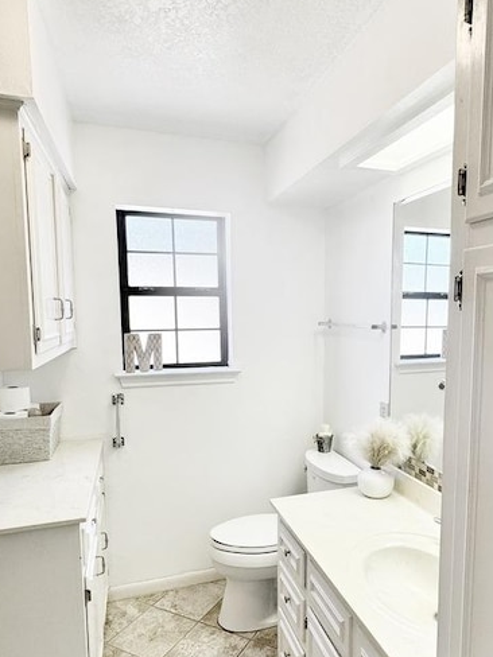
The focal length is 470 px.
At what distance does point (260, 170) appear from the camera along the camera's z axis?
2.86 m

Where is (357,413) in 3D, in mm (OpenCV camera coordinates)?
(629, 482, 2541)

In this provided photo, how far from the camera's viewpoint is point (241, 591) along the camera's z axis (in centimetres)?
235

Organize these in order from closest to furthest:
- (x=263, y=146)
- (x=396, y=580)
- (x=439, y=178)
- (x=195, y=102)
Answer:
(x=396, y=580) → (x=439, y=178) → (x=195, y=102) → (x=263, y=146)

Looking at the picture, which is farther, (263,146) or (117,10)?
(263,146)

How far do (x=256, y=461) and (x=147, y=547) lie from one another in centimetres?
79

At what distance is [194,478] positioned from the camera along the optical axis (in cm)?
282

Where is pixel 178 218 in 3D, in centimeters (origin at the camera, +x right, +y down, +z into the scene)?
(-38, -63, 289)

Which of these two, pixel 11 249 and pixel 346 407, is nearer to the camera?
pixel 11 249

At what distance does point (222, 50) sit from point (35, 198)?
2.91ft

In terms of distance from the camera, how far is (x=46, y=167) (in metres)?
2.03

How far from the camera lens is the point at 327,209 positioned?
2.93 m

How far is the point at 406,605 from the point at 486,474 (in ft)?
2.83

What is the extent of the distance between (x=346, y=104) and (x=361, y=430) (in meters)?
1.34

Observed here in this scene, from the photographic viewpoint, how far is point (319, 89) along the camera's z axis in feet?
6.72

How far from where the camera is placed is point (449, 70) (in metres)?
1.24

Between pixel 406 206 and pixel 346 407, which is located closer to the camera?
pixel 406 206

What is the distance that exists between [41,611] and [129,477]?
1.09 m

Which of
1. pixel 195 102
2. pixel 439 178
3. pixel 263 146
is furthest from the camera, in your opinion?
pixel 263 146

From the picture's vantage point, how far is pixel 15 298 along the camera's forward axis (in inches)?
64.3

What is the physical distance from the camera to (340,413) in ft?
9.07

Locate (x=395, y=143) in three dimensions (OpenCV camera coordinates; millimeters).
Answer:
(622, -755, 1933)

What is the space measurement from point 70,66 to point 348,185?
4.26 feet
